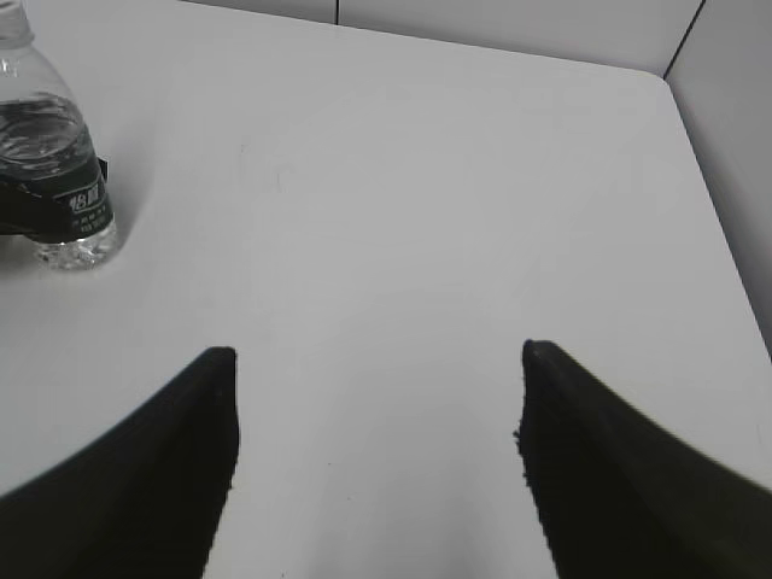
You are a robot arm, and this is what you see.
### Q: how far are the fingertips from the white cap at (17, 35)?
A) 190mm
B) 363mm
B)

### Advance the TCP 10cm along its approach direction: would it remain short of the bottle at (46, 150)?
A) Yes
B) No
A)

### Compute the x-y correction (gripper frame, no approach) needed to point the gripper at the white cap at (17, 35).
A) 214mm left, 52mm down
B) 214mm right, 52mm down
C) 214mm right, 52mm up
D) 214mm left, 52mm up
D)

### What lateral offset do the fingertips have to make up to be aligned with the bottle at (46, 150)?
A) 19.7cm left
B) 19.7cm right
A)

